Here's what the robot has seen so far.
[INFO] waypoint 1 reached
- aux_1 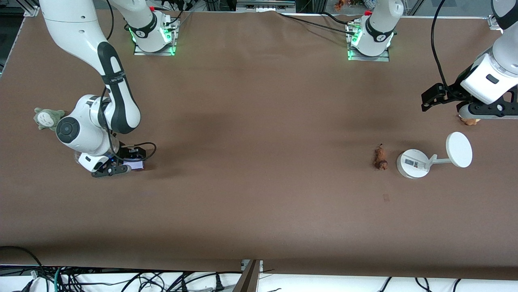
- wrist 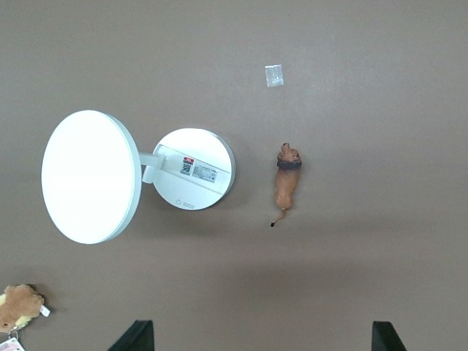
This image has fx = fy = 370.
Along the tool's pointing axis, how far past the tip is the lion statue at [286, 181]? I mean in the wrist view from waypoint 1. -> 34.5 cm
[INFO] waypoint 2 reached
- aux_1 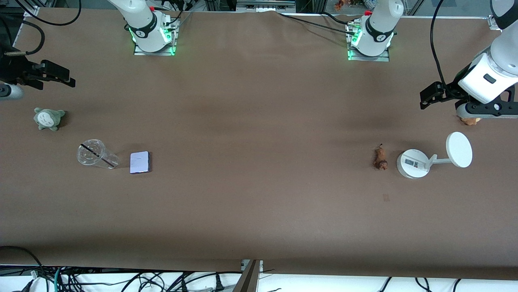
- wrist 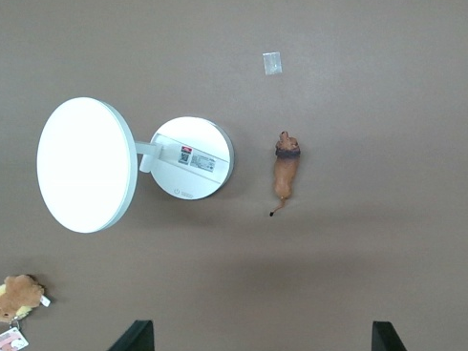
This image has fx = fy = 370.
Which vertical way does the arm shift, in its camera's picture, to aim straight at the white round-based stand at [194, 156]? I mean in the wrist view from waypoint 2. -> up
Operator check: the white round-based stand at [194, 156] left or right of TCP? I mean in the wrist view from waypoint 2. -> left
